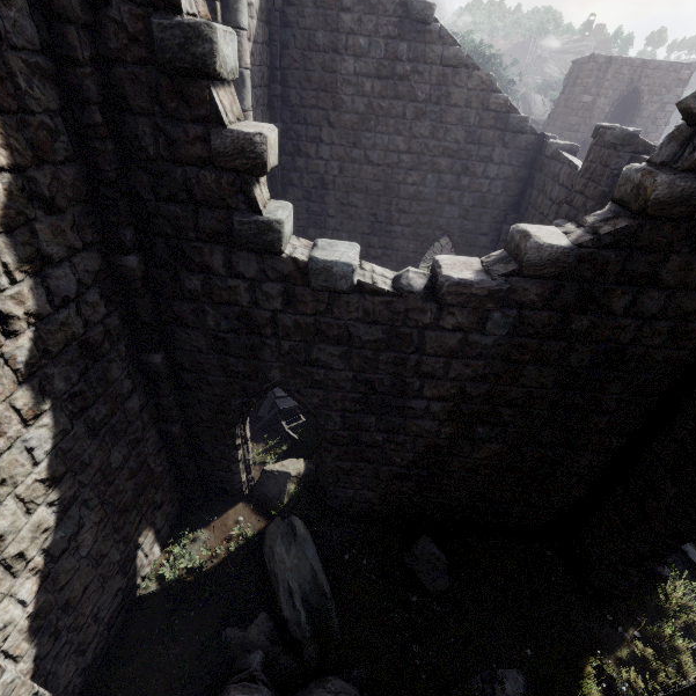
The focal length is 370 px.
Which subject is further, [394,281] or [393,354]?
[393,354]

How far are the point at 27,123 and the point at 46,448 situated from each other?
11.2 feet

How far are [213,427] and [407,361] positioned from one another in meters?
4.05

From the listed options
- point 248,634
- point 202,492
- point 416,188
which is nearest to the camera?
point 248,634

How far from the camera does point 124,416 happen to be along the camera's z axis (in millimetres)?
5672

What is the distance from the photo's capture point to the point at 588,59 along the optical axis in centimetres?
2483

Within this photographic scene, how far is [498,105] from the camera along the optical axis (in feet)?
38.4

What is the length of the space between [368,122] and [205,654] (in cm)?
1421

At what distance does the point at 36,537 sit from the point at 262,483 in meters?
5.01

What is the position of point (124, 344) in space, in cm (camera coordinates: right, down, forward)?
(-335, -4, 549)

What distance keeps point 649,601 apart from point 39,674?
10462mm

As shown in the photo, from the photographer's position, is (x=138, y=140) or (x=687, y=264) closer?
(x=138, y=140)

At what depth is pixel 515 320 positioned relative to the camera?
5.49 metres

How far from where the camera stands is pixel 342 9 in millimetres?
10702

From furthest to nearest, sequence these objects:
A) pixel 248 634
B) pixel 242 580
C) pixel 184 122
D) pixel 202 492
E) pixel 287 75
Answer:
pixel 287 75 > pixel 202 492 > pixel 242 580 > pixel 248 634 > pixel 184 122

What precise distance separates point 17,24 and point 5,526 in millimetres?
4837

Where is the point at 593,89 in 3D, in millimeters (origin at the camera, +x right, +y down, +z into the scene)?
(15974, -16773, 24721)

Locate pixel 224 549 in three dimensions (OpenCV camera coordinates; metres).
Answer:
(-2.62, 4.28, 7.73)

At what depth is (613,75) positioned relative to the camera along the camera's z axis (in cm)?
2423

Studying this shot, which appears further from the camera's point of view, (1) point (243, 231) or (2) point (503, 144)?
(2) point (503, 144)

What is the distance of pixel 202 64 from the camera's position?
3980 mm

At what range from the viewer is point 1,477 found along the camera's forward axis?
3.64 m

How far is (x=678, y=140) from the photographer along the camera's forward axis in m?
4.57
